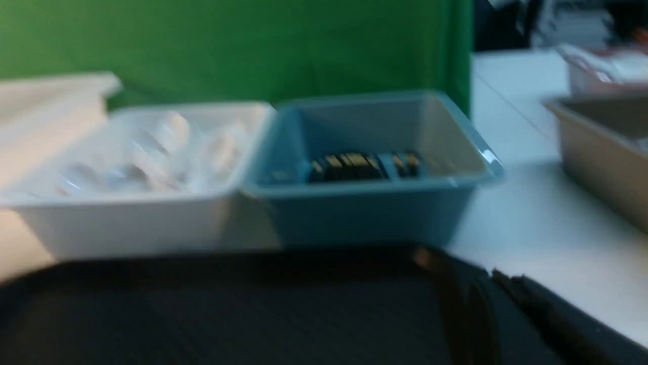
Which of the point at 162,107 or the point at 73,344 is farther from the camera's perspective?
the point at 162,107

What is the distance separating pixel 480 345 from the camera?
0.089 meters

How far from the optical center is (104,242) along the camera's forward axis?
1.491ft

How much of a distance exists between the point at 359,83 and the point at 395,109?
6.3 centimetres

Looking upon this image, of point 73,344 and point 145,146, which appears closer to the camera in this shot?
point 73,344

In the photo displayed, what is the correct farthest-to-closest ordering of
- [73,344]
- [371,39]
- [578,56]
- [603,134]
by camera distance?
1. [578,56]
2. [371,39]
3. [603,134]
4. [73,344]

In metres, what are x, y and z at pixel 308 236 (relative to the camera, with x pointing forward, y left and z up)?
(0.448, 0.024, -0.045)

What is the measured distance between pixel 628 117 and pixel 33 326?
68.3 centimetres

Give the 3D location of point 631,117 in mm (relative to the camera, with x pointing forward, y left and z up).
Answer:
(582, -376, 93)

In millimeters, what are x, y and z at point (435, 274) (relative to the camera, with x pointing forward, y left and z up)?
(406, -90, -74)

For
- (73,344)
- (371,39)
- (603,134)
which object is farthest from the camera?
(371,39)

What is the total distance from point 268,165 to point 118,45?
1.115ft

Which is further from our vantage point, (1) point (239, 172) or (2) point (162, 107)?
(2) point (162, 107)

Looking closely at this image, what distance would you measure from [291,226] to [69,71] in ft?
1.553

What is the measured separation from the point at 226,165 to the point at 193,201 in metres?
0.105

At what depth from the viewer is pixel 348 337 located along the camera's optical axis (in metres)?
0.350

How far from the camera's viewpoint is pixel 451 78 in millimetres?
640

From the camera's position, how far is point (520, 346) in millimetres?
87

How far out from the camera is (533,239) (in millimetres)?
457

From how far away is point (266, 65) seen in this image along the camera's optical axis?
2.114 feet

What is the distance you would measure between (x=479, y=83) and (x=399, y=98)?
0.433m

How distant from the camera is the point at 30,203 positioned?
1.345 ft

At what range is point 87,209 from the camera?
1.381ft
